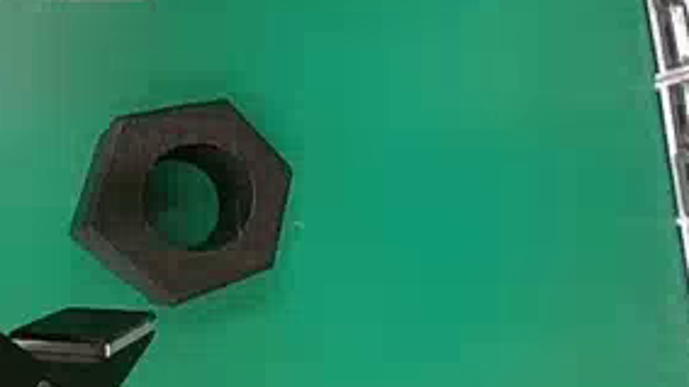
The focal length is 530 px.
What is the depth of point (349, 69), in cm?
35.7
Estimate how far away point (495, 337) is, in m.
0.40
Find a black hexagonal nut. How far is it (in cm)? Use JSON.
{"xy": [203, 135], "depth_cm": 24.3}
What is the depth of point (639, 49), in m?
0.61
